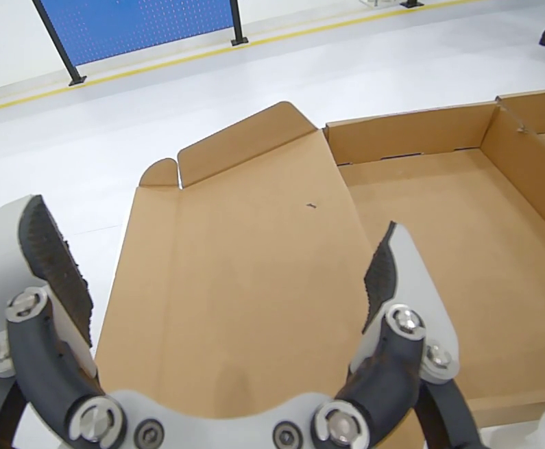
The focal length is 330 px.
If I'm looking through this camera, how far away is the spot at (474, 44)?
2.08m
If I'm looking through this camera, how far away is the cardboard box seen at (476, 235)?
0.38m
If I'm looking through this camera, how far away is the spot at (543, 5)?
2.39m
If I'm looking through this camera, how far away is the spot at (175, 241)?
0.36m
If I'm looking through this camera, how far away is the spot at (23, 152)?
1.63m
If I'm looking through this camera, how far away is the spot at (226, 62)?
2.15m
